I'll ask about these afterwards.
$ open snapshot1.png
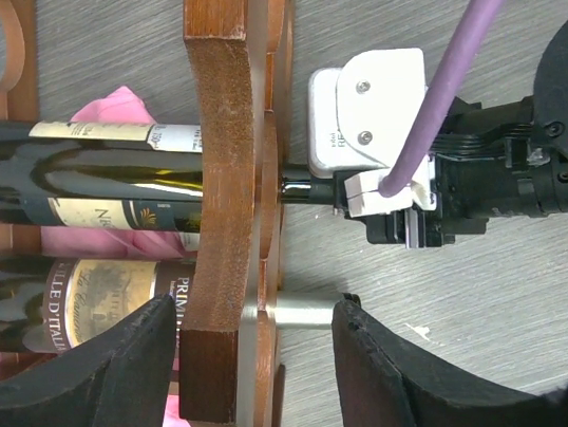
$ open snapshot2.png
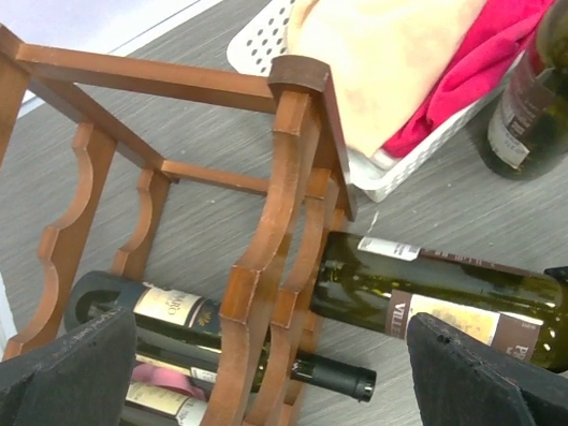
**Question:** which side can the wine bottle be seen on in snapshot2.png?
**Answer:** right

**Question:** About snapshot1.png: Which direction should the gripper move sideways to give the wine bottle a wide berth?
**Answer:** right

